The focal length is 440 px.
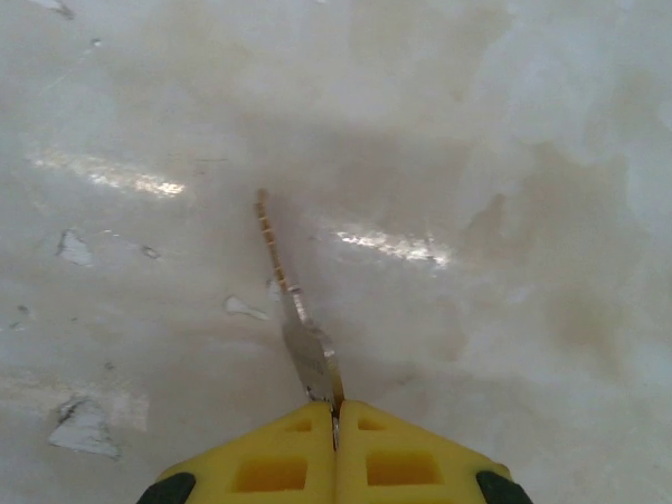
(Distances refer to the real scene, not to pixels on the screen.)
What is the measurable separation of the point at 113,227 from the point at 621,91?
0.133 metres

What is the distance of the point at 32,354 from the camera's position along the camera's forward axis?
97mm

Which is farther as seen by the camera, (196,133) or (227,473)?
(196,133)

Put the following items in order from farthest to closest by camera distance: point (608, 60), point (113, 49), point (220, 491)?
point (608, 60) > point (113, 49) > point (220, 491)

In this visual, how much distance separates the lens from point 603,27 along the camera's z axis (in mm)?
115

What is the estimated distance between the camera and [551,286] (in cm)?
11.9

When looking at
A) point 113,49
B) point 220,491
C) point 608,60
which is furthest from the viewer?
point 608,60

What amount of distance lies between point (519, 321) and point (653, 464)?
0.065 meters

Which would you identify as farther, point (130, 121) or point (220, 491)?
point (130, 121)

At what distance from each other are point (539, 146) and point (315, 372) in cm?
8.1

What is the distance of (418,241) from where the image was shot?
111 mm

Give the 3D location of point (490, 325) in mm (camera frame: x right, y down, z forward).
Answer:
(41, 20, 117)

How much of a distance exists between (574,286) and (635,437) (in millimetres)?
52

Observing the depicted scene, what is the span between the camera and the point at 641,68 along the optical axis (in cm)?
11.8

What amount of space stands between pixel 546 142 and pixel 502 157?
0.013 meters

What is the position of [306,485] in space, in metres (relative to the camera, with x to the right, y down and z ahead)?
(-0.004, 0.033, 0.060)

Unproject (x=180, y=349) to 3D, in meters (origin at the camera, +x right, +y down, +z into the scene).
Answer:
(-0.037, 0.023, 0.103)

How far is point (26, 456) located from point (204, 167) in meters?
0.079

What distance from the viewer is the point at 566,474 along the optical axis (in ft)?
0.412

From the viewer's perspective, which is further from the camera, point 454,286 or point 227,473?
point 454,286

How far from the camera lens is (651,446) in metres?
0.130

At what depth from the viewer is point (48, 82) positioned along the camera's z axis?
0.305ft

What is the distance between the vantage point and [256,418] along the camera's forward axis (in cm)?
10.8
